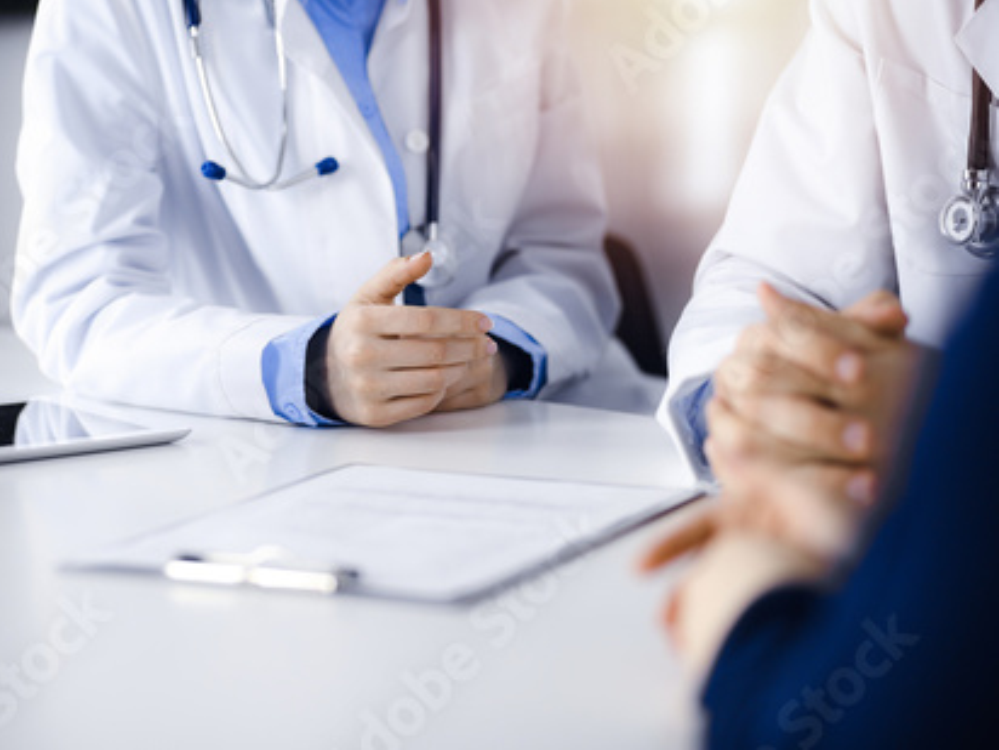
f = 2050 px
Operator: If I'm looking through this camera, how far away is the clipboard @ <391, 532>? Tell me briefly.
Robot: Depth: 115.7 centimeters.
